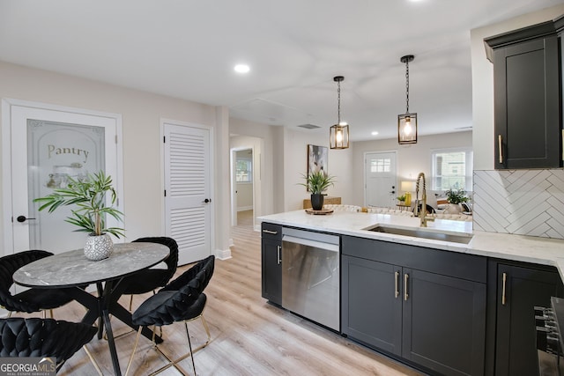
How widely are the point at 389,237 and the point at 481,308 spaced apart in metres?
0.64

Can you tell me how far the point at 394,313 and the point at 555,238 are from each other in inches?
48.5

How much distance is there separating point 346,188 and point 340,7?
23.6 ft

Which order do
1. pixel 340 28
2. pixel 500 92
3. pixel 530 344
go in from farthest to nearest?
1. pixel 340 28
2. pixel 500 92
3. pixel 530 344

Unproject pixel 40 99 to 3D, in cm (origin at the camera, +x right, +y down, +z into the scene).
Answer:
(-256, -93, 283)

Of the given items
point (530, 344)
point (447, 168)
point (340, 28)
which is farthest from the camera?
point (447, 168)

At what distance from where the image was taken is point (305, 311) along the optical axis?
245 cm

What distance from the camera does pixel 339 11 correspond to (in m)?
1.91

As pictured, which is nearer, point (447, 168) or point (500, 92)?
point (500, 92)

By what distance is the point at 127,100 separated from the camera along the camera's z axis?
11.4ft

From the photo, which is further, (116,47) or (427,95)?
(427,95)

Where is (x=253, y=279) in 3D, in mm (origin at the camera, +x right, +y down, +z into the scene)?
(-383, 1226, 3578)

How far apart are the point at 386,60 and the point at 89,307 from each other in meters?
3.35

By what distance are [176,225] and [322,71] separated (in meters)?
2.92

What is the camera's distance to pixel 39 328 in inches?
46.9

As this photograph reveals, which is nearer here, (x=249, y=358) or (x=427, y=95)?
(x=249, y=358)

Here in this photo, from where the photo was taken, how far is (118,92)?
338 centimetres

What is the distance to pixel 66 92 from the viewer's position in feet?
9.86

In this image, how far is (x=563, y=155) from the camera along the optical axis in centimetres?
157

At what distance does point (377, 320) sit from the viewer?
6.55ft

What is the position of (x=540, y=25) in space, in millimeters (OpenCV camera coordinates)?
(1562, -980, 1615)

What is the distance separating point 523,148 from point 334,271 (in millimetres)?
1551

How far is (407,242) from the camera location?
181 centimetres
